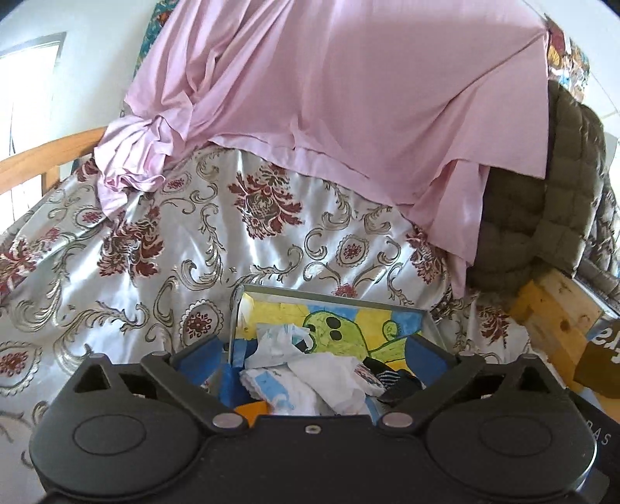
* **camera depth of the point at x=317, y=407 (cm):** 30.0
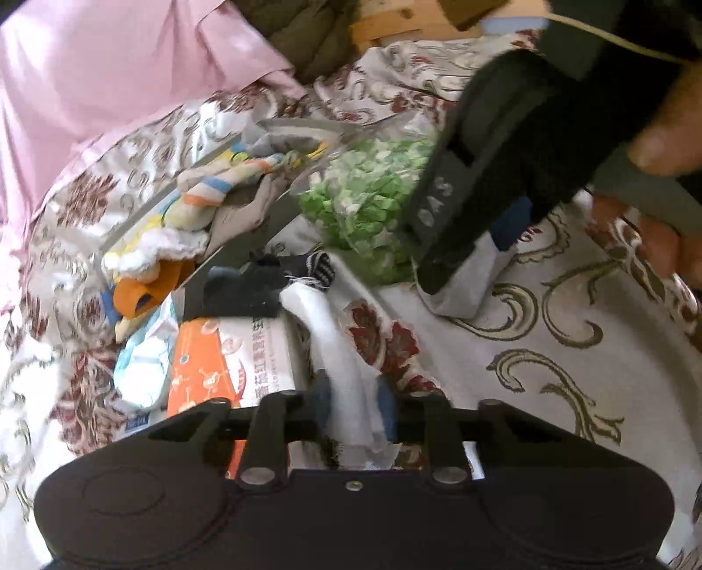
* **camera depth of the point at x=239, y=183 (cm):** 28.2
